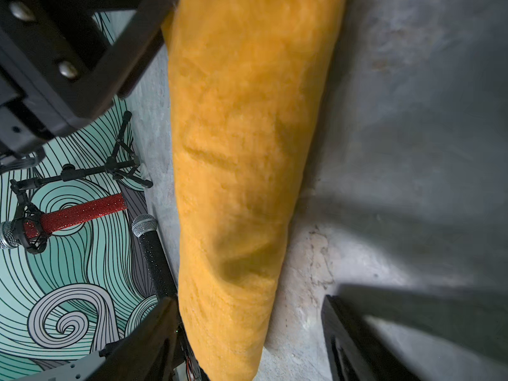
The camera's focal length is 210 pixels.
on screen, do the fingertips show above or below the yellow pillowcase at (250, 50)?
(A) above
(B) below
B
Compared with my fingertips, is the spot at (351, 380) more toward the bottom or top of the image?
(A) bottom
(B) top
A
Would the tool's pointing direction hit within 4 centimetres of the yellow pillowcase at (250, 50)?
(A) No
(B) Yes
A
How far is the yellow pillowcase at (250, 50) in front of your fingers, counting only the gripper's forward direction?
1.5 centimetres.
